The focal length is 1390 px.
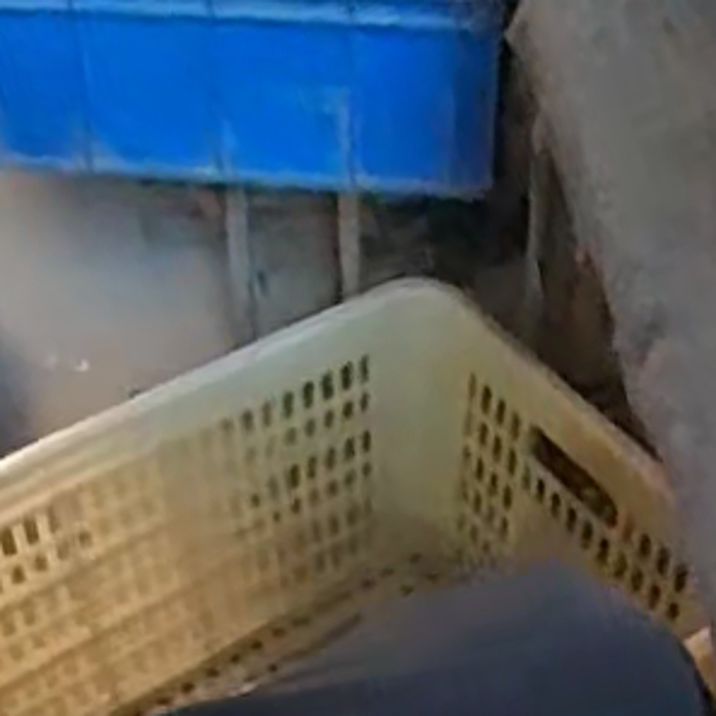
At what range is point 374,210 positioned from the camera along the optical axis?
1.347 metres

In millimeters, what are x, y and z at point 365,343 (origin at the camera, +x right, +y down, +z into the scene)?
(5, -10, 970)

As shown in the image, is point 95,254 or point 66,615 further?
point 95,254

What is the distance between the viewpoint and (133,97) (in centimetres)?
92.3

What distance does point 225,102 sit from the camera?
0.919 m

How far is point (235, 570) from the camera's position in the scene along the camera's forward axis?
1.046 m

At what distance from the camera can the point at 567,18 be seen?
707mm

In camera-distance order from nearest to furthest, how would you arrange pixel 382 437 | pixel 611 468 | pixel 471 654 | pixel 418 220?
pixel 471 654 → pixel 611 468 → pixel 382 437 → pixel 418 220

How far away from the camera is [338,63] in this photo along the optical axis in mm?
910

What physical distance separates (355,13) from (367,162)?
0.335 feet

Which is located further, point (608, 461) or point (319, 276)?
point (319, 276)

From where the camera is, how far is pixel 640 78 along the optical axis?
2.161 feet

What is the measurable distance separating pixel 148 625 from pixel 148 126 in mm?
358

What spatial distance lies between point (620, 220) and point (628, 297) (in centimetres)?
4.2

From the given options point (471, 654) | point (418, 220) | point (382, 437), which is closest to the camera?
point (471, 654)

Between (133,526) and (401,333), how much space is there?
0.225 meters

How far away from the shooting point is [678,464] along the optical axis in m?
0.488

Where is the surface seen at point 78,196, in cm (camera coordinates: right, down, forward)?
(-27.1, -15.6, 137.6)

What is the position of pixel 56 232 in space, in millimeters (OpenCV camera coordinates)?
(-305, -126, 1436)

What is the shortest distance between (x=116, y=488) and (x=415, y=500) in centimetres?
28.3

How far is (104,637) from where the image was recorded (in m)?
1.000

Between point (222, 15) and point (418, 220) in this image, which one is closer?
point (222, 15)

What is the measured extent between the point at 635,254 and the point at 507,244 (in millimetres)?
803
